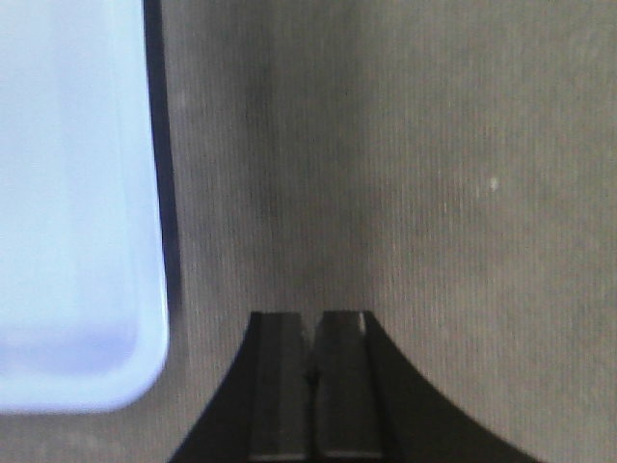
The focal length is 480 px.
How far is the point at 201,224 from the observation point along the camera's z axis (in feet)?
0.746

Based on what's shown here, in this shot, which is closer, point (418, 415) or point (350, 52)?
point (418, 415)

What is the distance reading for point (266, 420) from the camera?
76mm

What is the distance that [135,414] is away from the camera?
239 millimetres

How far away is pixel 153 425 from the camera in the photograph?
0.784 feet

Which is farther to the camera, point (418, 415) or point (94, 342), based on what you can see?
point (94, 342)

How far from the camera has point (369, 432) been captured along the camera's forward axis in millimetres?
77

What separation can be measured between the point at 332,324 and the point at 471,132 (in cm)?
14.7

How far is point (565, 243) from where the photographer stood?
0.721ft

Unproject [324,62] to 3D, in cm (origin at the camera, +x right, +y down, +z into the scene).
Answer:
(0.7, -7.0, 21.7)

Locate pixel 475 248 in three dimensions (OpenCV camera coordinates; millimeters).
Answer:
(78, 15, 224)

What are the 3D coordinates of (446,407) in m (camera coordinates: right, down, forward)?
(0.022, 0.031, 0.076)

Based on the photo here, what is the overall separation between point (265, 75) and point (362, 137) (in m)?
0.054

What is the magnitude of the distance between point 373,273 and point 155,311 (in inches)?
4.02

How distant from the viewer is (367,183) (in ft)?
0.734

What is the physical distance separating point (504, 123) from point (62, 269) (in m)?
0.218

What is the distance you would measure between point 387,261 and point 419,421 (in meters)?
0.156

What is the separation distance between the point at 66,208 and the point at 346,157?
0.135 meters

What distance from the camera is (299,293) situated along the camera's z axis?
231mm

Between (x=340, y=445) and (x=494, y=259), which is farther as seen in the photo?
(x=494, y=259)

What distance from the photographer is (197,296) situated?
0.231 m
